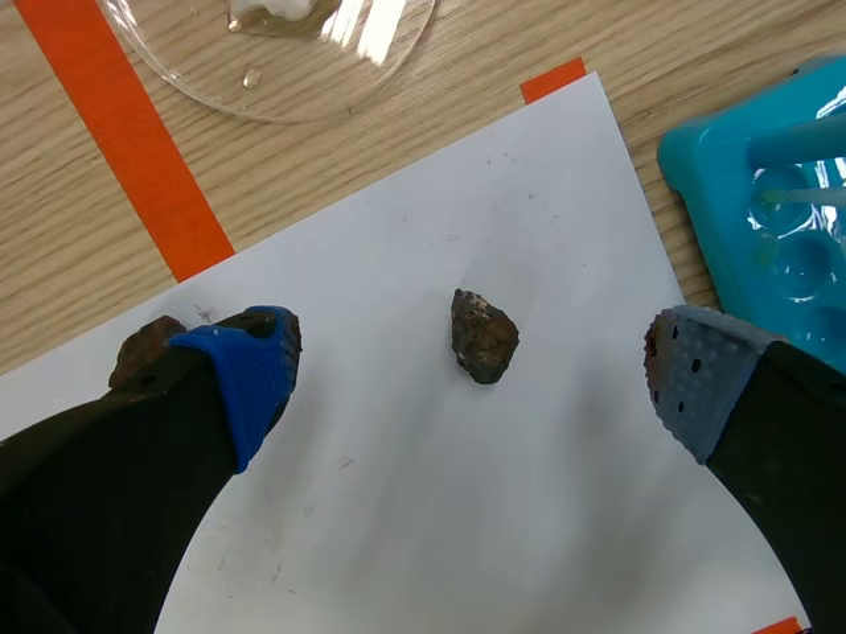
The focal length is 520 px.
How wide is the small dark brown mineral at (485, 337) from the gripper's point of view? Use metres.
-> 0.019 m
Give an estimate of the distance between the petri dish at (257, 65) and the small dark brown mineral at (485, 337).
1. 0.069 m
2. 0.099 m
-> 2
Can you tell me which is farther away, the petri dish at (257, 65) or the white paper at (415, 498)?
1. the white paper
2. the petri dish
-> 1
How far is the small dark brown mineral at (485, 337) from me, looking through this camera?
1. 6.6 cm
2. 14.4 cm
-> 2
